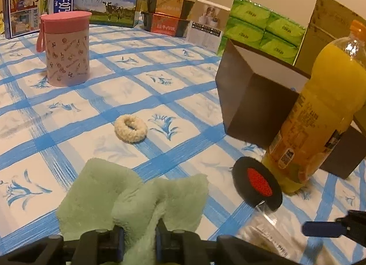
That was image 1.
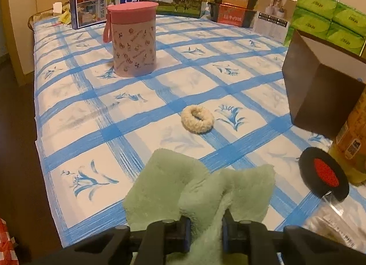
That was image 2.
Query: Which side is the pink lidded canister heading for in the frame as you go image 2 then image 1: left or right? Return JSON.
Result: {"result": "left"}
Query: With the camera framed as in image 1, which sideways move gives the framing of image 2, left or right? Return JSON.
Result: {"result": "left"}
